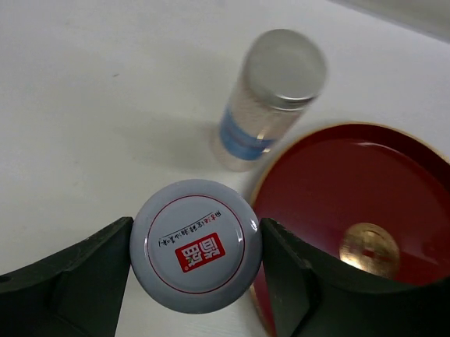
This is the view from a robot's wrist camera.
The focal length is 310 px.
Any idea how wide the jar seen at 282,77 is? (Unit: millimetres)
Probably around 54 mm.
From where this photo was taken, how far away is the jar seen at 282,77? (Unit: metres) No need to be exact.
About 0.20 m from the camera.
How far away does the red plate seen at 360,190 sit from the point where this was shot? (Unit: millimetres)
Looks like 355 mm.
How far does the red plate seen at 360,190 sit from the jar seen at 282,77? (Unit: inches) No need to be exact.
Approximately 8 in.
